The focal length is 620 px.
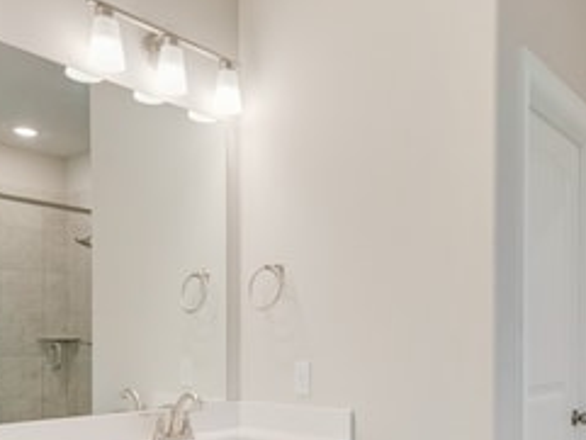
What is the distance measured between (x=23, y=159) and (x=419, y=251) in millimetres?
1242

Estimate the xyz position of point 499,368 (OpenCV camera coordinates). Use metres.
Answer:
(0.59, 0.42, 1.65)

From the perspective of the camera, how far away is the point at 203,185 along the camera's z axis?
247 cm

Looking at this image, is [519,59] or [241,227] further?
[241,227]

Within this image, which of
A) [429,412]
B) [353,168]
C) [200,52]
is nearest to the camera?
[429,412]

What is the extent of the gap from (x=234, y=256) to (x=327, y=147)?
563mm

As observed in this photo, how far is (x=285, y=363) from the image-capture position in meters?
2.19

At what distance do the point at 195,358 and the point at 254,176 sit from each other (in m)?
0.71

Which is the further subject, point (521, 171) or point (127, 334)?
point (127, 334)

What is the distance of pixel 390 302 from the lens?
191 centimetres

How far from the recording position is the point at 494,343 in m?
1.65

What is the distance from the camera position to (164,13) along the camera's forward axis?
2411 millimetres

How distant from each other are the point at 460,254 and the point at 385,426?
23.4 inches

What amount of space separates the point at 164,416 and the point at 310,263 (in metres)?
0.71

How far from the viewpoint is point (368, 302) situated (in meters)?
1.97

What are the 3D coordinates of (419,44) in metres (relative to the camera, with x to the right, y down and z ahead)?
(0.40, -0.51, 1.99)

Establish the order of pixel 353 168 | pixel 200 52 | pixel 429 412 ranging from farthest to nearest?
pixel 200 52, pixel 353 168, pixel 429 412

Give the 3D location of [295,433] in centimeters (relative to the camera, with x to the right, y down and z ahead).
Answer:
(1, 75, 210)

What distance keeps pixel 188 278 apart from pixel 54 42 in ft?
2.73

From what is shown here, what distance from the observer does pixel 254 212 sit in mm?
2407

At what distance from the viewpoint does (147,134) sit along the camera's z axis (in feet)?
7.88

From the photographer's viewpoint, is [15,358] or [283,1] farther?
[283,1]

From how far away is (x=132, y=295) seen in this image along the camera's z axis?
224 cm
